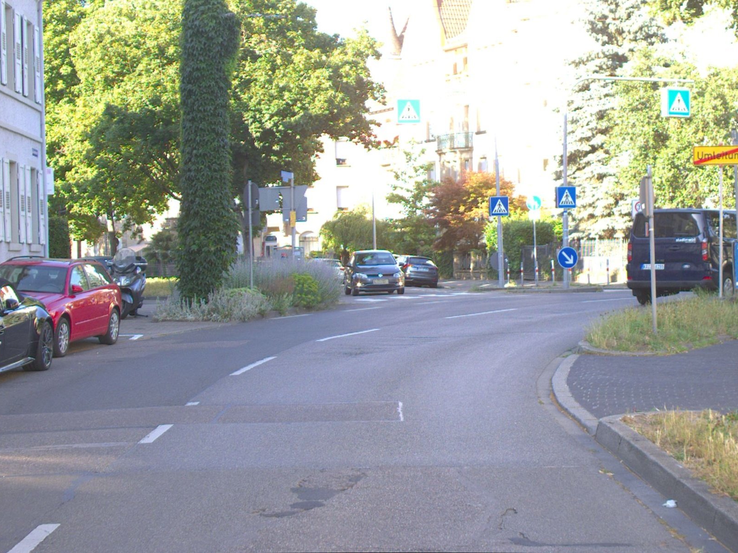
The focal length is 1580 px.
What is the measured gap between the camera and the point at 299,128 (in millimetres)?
54509

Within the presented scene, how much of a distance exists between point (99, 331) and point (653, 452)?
15257mm

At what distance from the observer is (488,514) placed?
9.40 meters

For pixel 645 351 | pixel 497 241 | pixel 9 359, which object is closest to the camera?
pixel 9 359

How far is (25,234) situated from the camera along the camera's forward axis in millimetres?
35744

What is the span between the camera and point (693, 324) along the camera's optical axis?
23510 millimetres

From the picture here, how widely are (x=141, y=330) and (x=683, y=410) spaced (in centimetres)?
1716

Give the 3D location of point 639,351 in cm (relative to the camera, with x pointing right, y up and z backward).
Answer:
(357, -98, -2085)

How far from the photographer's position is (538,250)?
70156 mm

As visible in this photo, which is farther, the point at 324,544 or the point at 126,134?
the point at 126,134

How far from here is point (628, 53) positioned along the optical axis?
6310cm

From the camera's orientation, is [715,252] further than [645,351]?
Yes

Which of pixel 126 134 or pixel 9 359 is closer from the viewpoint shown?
pixel 9 359

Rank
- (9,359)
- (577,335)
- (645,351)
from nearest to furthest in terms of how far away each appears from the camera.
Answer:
1. (9,359)
2. (645,351)
3. (577,335)

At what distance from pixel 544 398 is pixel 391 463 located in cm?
455

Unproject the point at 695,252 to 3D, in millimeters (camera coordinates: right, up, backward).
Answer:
(6501, 471, -31338)

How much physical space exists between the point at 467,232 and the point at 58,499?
69190 millimetres

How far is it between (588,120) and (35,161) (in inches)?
1201

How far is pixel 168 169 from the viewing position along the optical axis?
222 feet

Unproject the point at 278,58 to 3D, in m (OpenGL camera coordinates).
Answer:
(-3.13, 7.53, -54.84)

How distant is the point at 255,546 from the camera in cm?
852

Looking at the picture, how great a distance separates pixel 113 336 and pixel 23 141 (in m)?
12.0

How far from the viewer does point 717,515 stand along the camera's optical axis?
8.62 metres
